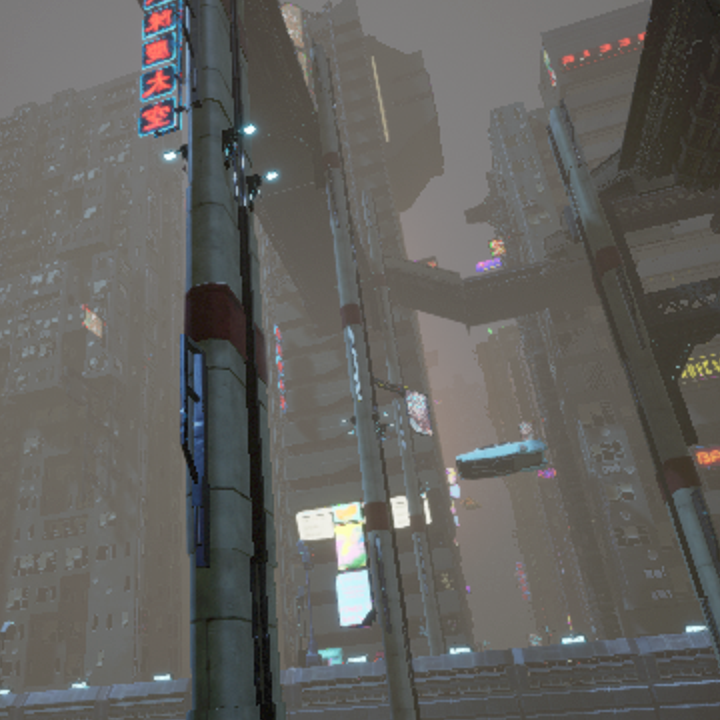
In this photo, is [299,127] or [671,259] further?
[671,259]

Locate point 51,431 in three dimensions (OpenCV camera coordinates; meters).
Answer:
(-31.60, 7.23, 61.83)

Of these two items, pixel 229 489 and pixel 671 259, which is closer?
pixel 229 489

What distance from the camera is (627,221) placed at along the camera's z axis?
31.3 metres

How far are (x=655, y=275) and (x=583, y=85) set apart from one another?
2056 cm

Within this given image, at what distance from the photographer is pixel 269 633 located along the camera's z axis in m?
9.64

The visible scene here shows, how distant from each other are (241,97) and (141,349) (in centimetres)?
5371

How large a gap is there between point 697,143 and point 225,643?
22636mm

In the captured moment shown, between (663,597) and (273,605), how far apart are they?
3968cm

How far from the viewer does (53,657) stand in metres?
53.1

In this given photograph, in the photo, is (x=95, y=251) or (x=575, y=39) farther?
(x=95, y=251)

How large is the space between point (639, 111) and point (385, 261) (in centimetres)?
2854

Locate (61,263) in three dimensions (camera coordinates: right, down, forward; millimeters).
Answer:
(-34879, -11187, 71681)

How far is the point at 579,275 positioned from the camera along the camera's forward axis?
156ft

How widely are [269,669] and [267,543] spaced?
200 cm

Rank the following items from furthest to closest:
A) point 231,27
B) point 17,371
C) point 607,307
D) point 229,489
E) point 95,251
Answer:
1. point 95,251
2. point 17,371
3. point 607,307
4. point 231,27
5. point 229,489

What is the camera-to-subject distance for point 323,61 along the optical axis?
118 ft

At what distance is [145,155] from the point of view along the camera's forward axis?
250 feet

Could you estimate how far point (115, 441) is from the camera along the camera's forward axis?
57956 millimetres

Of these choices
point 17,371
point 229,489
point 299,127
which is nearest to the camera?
point 229,489

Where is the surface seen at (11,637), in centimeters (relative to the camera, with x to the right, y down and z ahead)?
(-3148, 2490, 5321)

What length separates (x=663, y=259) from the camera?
51296 mm

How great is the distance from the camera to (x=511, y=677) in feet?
107
